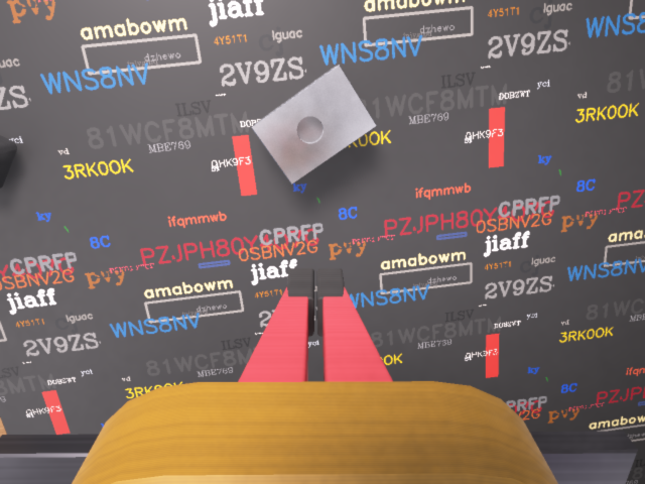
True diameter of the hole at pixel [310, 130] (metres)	0.019
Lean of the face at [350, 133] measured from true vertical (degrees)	90
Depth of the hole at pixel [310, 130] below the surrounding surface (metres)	0.009
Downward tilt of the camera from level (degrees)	71
